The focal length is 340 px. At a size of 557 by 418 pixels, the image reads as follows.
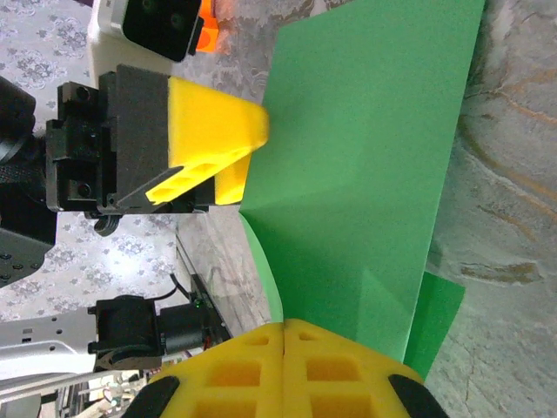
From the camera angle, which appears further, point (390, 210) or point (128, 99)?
point (128, 99)

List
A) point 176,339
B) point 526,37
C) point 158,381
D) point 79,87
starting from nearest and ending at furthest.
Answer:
point 158,381 → point 526,37 → point 79,87 → point 176,339

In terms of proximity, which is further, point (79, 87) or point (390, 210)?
point (79, 87)

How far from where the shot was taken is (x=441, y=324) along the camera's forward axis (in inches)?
4.70

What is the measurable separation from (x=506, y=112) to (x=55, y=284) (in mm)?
789

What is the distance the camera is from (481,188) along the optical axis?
0.342ft

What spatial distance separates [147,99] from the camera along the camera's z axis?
0.132 metres

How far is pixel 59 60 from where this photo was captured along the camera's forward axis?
59.0cm

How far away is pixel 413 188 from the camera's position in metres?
0.106

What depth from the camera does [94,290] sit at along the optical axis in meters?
0.708

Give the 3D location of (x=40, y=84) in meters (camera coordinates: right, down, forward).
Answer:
(-0.417, -0.217, 0.587)

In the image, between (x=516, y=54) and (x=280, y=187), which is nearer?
(x=516, y=54)

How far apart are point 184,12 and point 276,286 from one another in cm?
15.8

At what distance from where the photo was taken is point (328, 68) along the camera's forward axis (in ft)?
0.442

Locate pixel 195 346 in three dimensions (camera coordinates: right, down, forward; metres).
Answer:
(-0.115, 0.187, 0.464)

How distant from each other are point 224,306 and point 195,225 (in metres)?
0.169

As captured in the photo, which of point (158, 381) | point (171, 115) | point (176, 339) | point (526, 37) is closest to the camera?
point (158, 381)

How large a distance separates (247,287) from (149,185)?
208mm

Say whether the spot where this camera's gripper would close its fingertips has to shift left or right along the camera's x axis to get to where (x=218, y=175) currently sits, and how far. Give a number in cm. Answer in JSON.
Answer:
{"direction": "left", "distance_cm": 3.4}

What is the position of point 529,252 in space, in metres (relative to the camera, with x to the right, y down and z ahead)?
(0.069, 0.012, 0.093)

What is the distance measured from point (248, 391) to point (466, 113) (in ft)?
0.332

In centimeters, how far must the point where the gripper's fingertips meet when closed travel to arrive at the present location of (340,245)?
3.8

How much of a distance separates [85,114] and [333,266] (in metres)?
0.137

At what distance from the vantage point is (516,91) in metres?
0.093

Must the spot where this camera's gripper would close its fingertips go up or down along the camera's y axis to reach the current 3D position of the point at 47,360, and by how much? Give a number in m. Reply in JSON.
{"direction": "down", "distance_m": 0.130}

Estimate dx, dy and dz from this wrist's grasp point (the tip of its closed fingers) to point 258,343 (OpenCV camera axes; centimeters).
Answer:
(-0.6, -0.4, -1.4)

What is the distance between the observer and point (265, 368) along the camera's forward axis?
0.067 meters
